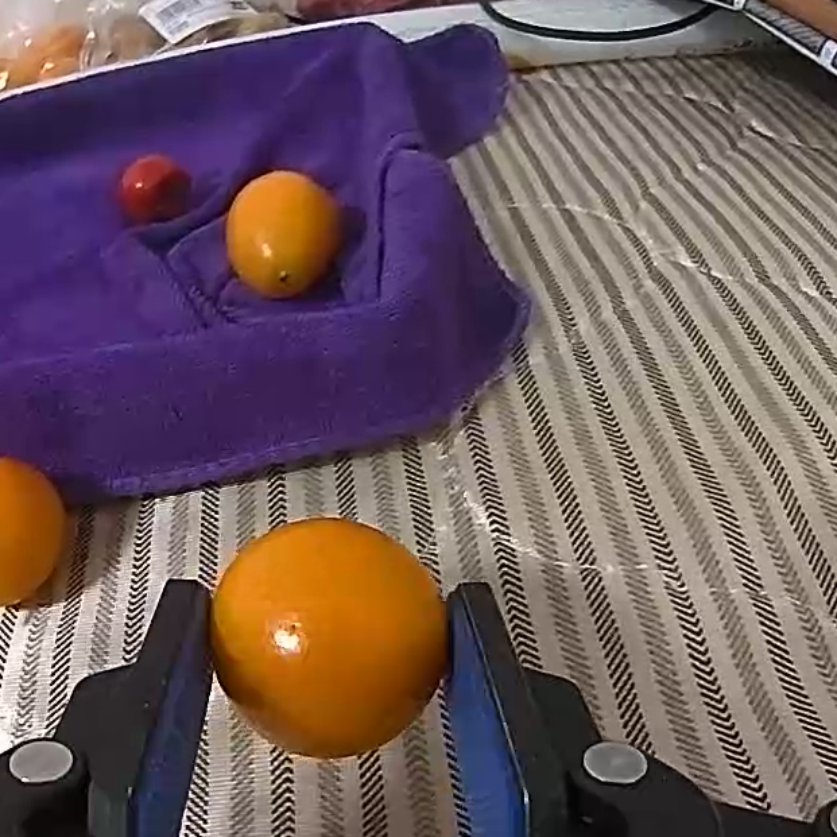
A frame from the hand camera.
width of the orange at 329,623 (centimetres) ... 3.1
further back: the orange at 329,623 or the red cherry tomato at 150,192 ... red cherry tomato
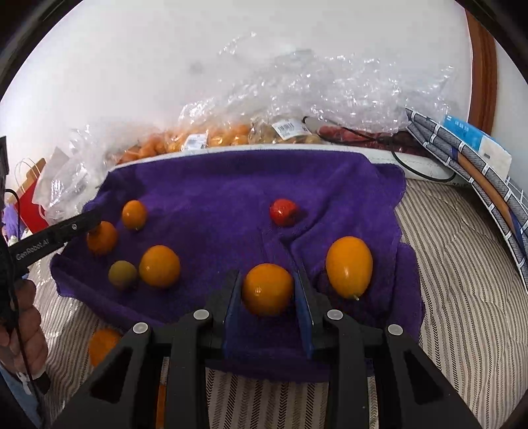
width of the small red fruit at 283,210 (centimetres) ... 2.4
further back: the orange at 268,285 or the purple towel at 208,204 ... purple towel
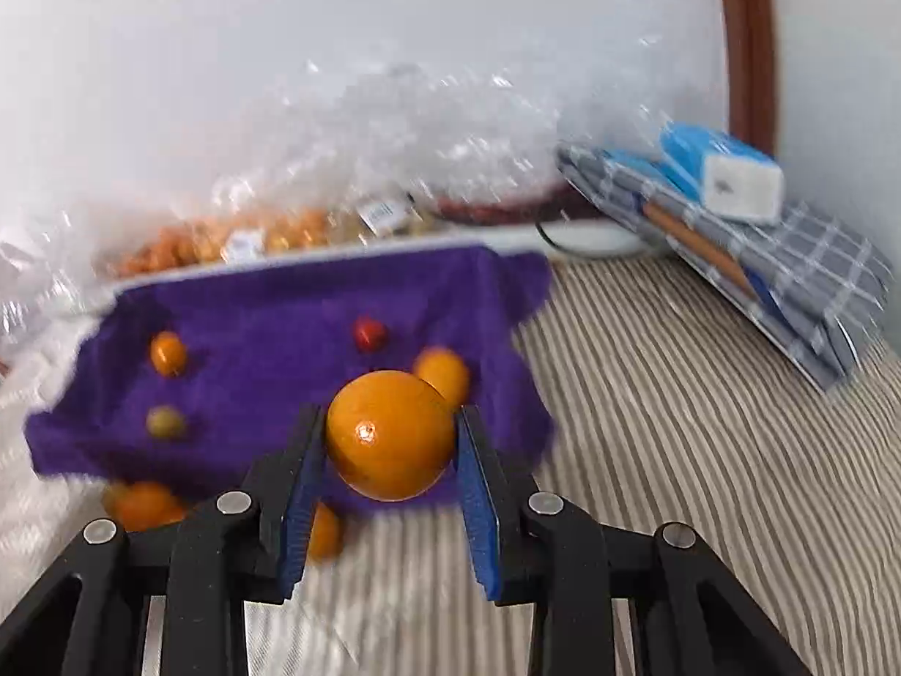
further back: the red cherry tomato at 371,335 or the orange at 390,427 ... red cherry tomato
